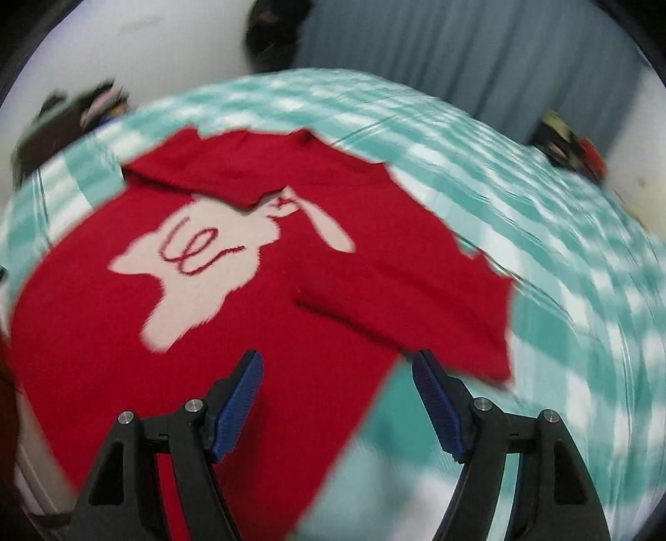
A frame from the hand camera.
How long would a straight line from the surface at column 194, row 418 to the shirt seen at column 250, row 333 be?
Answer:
approx 10 cm
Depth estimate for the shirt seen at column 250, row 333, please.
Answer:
16 cm.
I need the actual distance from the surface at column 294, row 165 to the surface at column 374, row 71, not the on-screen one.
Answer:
It comes to 214 cm.
